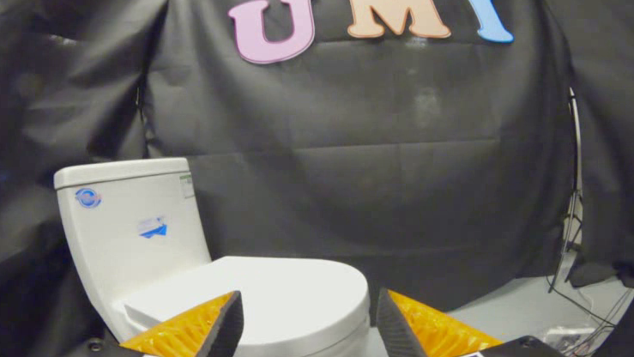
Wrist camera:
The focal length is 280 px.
Q1. How far off is the floor @ x=516, y=314 from the spot at pixel x=114, y=202? I need it in centimeters. Use a full sentence.
A1. The 3D distance between the spot at pixel x=114, y=202 and the floor @ x=516, y=314 comes to 120.5 cm.

Q2. which is deeper the spot at pixel x=416, y=195 or the spot at pixel x=114, y=202
Use a full sentence.
A2. Checking the spot at pixel x=416, y=195 against the spot at pixel x=114, y=202, the farther from the camera turns out to be the spot at pixel x=416, y=195.

Q3. Next: the spot at pixel x=115, y=175 or the floor @ x=516, y=314, which is closer to the camera? Use a full sentence.
A3. In the depth comparison of the spot at pixel x=115, y=175 and the floor @ x=516, y=314, the closer one is the spot at pixel x=115, y=175.

Q4. Tell which is farther away: the spot at pixel x=200, y=184 or the spot at pixel x=415, y=69. Use a full sentence.
A4. In this photo, of the spot at pixel x=200, y=184 and the spot at pixel x=415, y=69, the more distant one is the spot at pixel x=200, y=184.

